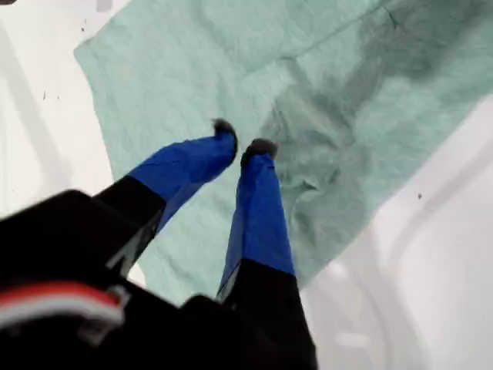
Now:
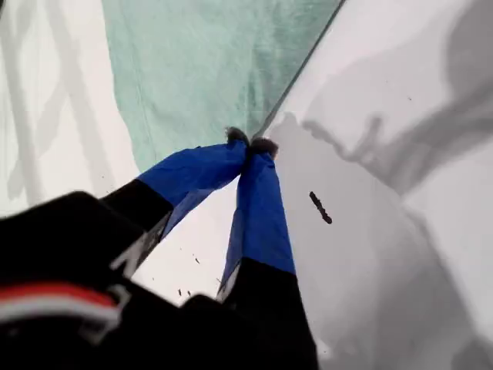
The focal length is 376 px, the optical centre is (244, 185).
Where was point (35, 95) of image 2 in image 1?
[19, 179]
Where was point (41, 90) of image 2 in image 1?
[27, 176]
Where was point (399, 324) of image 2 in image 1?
out of view
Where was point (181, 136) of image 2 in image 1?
[192, 252]
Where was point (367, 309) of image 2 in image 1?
out of view
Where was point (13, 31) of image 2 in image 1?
out of view
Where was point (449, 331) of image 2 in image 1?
out of view
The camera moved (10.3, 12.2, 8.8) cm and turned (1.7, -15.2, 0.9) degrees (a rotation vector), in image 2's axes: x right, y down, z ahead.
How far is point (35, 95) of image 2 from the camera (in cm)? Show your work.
In image 1: (19, 179)
Lens distortion: small
With the camera's turn undone = (19, 179) rotated by (-1.7, 15.2, -0.9) degrees = (138, 193)
Disparity in x = 138 − 35 = 103 px
Pixels from centre = 138 − 244 = -106 px
Depth = (focal length × move right − pixels from centre × move ahead) / disparity = (376 × 10.3 − (-106) × 8.8) / 103 = (3872.8 − (-932.8)) / 103 = 4805.6 / 103 = 46.7 cm
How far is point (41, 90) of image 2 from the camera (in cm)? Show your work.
In image 1: (27, 176)
Lens distortion: small
With the camera's turn undone = (27, 176) rotated by (-1.7, 15.2, -0.9) degrees = (145, 190)
Disparity in x = 145 − 41 = 104 px
Pixels from centre = 145 − 244 = -99 px
Depth = (focal length × move right − pixels from centre × move ahead) / disparity = (376 × 10.3 − (-99) × 8.8) / 104 = (3872.8 − (-871.2)) / 104 = 4744 / 104 = 45.6 cm
